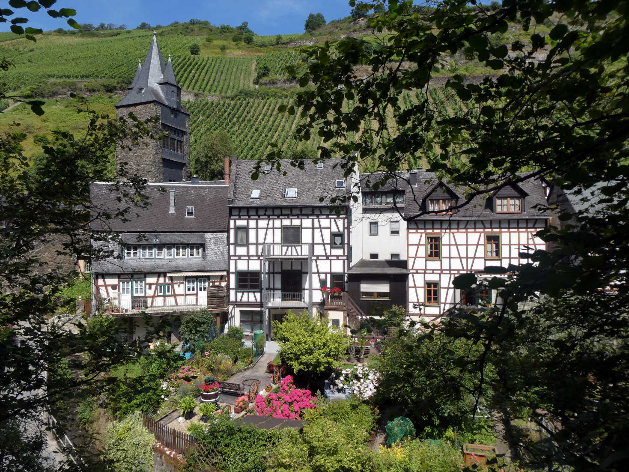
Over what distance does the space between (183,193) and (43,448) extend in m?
19.2

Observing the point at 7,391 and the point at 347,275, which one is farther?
the point at 347,275

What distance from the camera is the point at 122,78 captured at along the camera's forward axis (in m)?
73.1

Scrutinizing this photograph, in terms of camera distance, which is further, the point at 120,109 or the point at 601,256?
the point at 120,109

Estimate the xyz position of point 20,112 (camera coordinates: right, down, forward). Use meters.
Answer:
(-45.15, -18.92, 61.56)

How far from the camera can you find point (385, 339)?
11414 mm

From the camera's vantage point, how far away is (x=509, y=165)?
2.91m

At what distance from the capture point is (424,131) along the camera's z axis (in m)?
3.01

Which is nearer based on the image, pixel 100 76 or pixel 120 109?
pixel 120 109

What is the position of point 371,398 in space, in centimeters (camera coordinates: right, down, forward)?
(159, 453, 1119)

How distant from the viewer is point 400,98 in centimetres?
6181

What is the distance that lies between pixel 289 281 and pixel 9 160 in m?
16.3

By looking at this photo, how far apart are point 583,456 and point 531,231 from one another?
18298 mm

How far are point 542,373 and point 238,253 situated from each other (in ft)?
62.7

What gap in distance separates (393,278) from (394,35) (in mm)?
17487

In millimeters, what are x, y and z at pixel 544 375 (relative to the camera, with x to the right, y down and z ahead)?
(1350, 821, 2352)

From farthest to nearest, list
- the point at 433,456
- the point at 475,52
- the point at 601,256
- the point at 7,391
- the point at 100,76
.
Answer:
the point at 100,76
the point at 433,456
the point at 7,391
the point at 475,52
the point at 601,256

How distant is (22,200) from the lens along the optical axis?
424 centimetres

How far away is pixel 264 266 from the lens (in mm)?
20219

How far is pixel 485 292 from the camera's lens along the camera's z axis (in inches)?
95.3

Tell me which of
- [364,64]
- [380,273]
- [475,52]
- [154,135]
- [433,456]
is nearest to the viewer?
[475,52]

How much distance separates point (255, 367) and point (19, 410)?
531 inches

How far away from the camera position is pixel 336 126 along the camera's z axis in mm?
3293
